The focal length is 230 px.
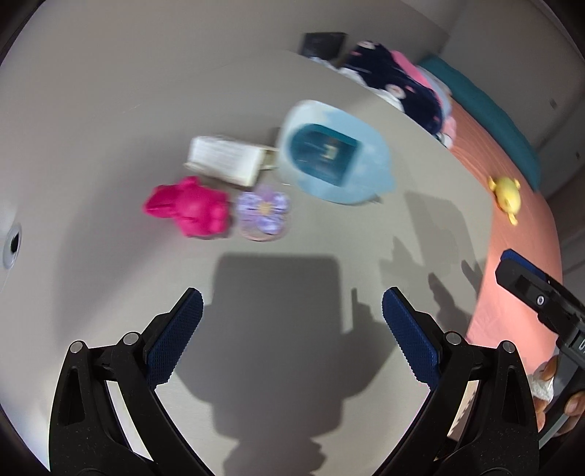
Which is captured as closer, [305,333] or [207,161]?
[305,333]

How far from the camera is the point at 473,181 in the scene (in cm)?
26.9

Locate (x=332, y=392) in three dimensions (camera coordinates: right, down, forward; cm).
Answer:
(2.8, 11.2, 12.9)

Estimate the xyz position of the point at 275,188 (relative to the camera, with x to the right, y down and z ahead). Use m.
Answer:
(-0.014, -0.038, 0.190)

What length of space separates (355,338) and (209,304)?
0.107m

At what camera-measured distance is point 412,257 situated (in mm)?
187

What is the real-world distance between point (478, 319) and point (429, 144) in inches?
9.98

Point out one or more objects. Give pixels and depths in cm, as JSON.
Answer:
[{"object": "light blue scoop-like container", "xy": [329, 150], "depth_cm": 17.4}, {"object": "small white carton", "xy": [227, 161], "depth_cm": 17.8}, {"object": "bright pink toy", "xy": [188, 207], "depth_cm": 13.8}]

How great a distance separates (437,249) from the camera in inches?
7.77

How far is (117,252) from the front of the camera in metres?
0.139

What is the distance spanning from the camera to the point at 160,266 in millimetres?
144

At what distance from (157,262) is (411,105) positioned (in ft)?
1.805

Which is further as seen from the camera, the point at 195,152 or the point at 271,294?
the point at 195,152

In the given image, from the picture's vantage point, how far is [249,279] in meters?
0.154

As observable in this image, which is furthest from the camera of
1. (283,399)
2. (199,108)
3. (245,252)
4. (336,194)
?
(199,108)

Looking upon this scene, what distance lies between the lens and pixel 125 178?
168mm

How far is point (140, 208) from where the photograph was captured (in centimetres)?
15.9

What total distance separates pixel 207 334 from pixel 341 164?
163mm
